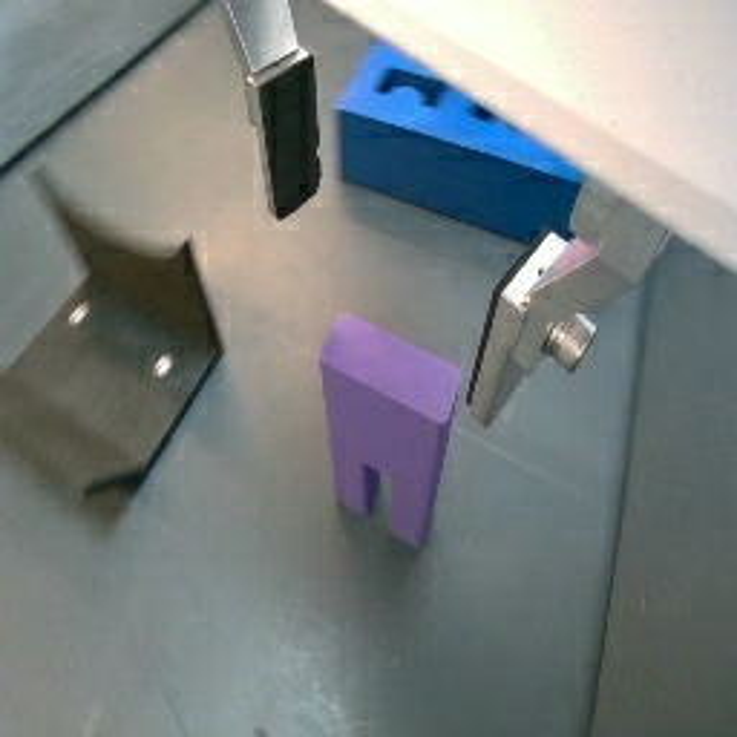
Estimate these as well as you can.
how far is point <50, 608> from point <559, 654> in real life
Approximately 25.9 cm.
Find the distance between point <392, 505> and the camera.
22.2 cm or so.
Tell me which of point <381, 136> and point <559, 654> is more distant from the lens.
That's point <381, 136>.
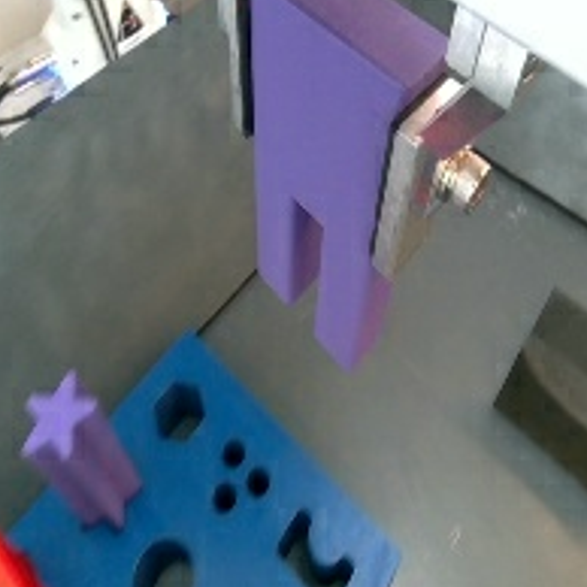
how far is point <164, 228> from point <225, 416> in real life
Approximately 15.6 cm.
Find the distance between point <282, 49> and the camera.
12.9 cm or so.
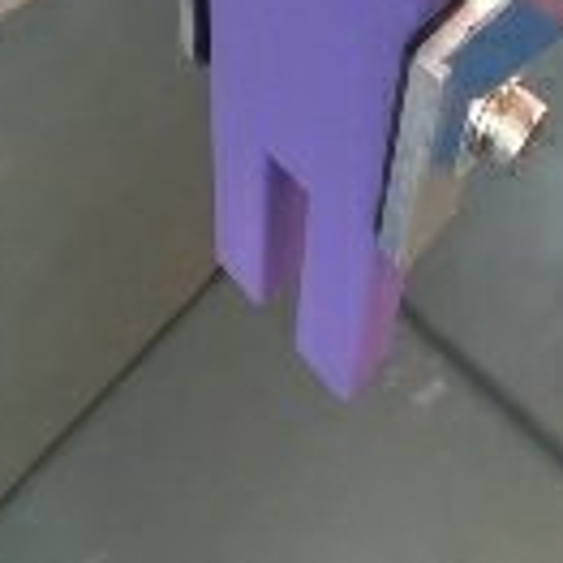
how far is point <513, 281> from point <414, 522> in real life
Approximately 15.5 cm.
Find the distance between point <225, 547> and the camera.
46.5 cm or so.
